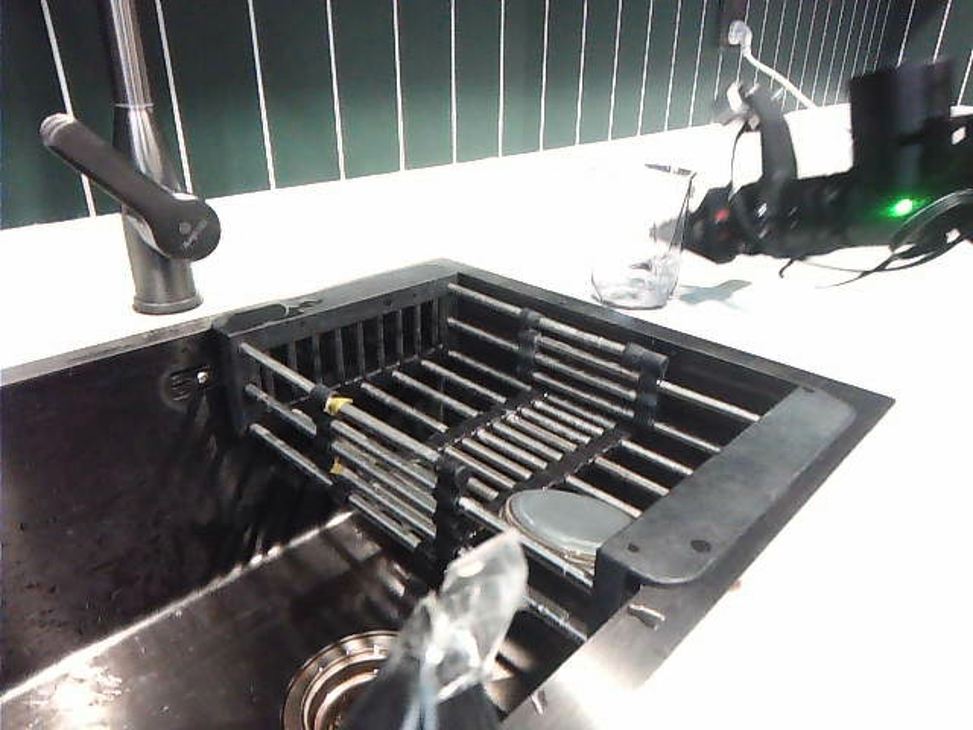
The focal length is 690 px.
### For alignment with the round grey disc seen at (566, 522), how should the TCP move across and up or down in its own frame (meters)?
0.04 meters right / 0.18 meters down

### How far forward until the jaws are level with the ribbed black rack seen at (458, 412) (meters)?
0.38 meters

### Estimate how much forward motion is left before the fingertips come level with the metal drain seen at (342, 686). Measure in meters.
0.24 meters

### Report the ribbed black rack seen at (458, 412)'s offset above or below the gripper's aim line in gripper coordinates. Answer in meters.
0.21 meters down

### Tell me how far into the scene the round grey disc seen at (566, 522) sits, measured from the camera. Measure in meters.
0.37 meters

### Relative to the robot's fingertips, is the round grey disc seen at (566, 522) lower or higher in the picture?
higher

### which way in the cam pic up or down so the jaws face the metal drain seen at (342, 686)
down

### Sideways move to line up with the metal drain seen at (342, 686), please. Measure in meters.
0.10 meters left

